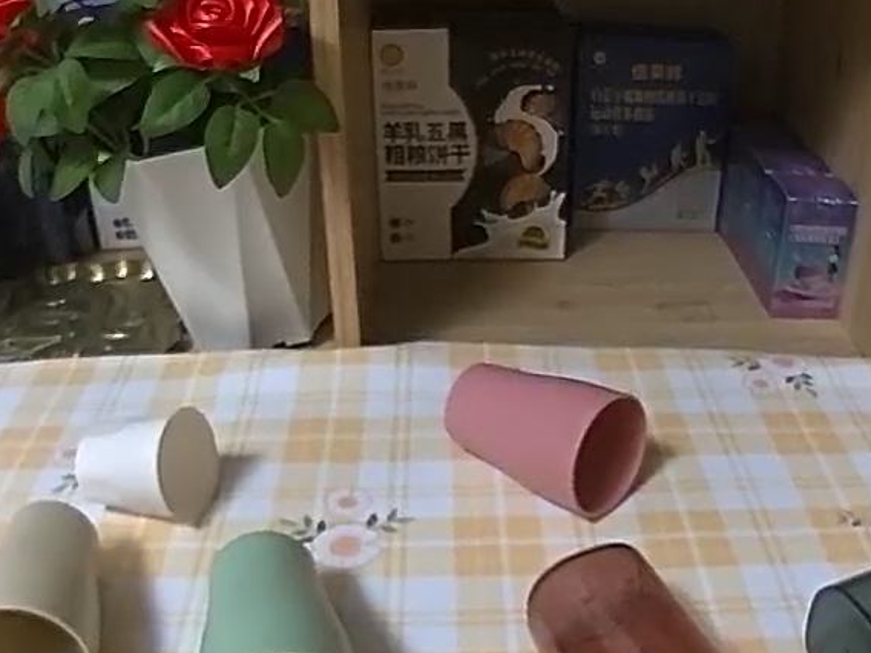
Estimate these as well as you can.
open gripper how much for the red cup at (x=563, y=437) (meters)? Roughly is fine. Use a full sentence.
A gripper closing on the red cup at (x=563, y=437) needs an opening of about 0.06 meters.
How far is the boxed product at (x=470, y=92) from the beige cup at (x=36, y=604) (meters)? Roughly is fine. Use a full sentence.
The 3D distance between the boxed product at (x=470, y=92) and the beige cup at (x=36, y=604) comes to 0.58 meters.
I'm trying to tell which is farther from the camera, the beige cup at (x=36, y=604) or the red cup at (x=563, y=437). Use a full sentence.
Comparing the red cup at (x=563, y=437) and the beige cup at (x=36, y=604), the more distant object is the red cup.
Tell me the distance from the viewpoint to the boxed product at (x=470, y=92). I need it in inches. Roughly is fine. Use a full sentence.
The camera is separated from the boxed product at (x=470, y=92) by 31 inches.
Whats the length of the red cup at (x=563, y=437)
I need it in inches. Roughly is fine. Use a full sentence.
Measured end to end, the red cup at (x=563, y=437) is approximately 5 inches.
